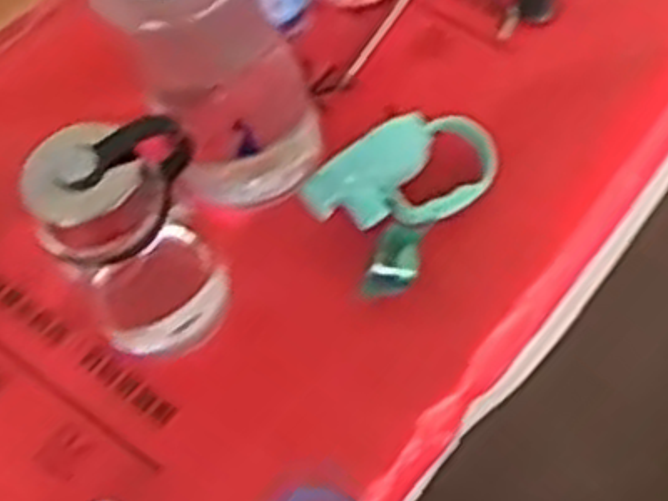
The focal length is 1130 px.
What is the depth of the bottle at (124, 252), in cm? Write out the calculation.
Endpoints: (91, 122), (159, 356)
Real span ≈ 15.1 cm
Span in pixels = sqrt((159 - 91)^2 + (356 - 122)^2) = 244 px
Depth = focal length * real span / span in pixels = 1130 * 15.1 / 244 = 69.9 cm
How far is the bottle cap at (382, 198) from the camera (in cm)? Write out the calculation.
Endpoints: (321, 221), (468, 117)
Real span ≈ 12.3 cm
Span in pixels = sqrt((468 - 321)^2 + (221 - 117)^2) = 180 px
Depth = focal length * real span / span in pixels = 1130 * 12.3 / 180 = 77.2 cm
